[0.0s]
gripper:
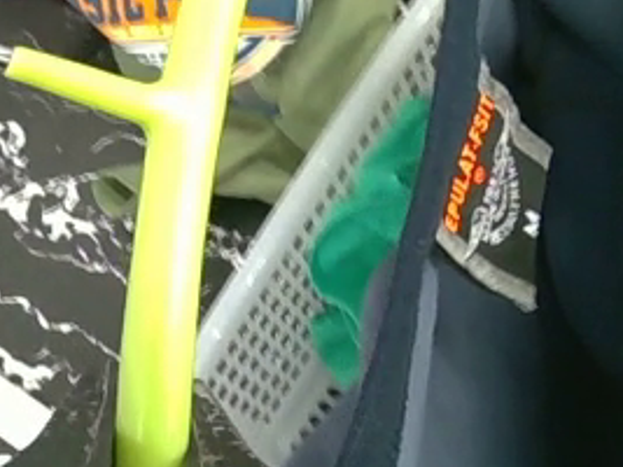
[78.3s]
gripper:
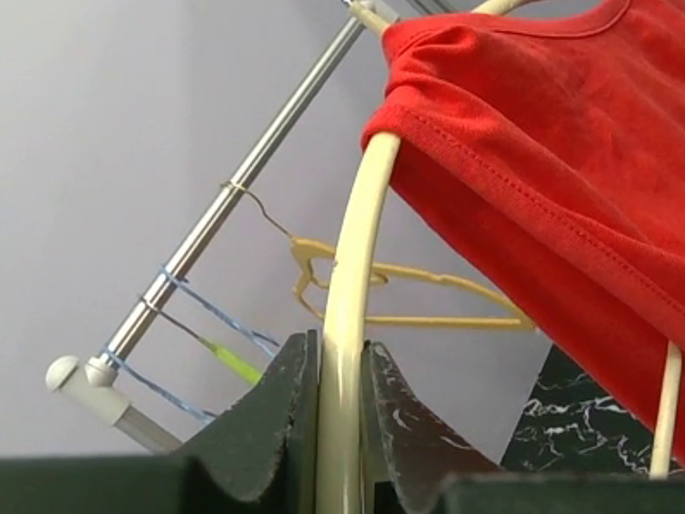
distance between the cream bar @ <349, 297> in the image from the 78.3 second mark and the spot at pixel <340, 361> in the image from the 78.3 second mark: 1.5 centimetres
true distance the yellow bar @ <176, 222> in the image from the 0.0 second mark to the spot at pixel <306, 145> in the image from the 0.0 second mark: 43.0 centimetres
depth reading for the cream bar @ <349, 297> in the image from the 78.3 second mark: 13.4 centimetres
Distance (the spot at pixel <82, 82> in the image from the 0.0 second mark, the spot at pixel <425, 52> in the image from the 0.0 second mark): 38.2 centimetres
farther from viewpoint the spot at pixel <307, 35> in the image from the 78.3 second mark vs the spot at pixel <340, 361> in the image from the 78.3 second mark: the spot at pixel <307, 35> in the image from the 78.3 second mark
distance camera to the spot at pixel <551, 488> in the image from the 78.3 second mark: 3.3 centimetres
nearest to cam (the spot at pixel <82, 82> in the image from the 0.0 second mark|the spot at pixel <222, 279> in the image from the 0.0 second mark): the spot at pixel <82, 82> in the image from the 0.0 second mark
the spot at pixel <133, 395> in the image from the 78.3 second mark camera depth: 75.5 centimetres
